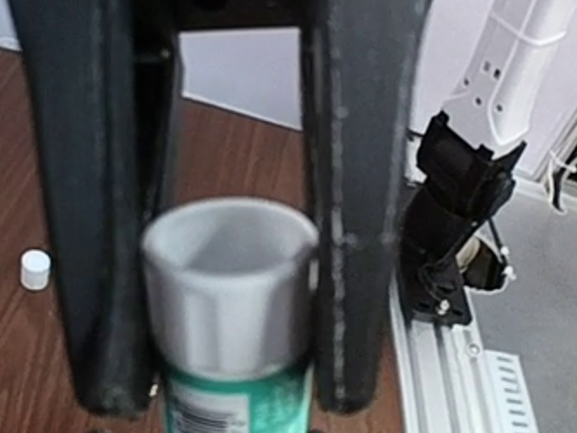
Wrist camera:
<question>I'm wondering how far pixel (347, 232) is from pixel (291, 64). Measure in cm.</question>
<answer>The distance is about 63.9 cm.</answer>
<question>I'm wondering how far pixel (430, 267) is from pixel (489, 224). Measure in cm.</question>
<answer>The distance is about 15.5 cm.</answer>
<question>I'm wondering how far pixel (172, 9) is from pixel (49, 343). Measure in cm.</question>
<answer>The distance is about 30.8 cm.</answer>
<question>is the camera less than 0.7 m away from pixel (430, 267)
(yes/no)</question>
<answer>Yes.</answer>
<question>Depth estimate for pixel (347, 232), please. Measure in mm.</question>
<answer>Somewhere near 53 mm.</answer>
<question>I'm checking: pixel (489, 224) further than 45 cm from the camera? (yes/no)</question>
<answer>Yes.</answer>
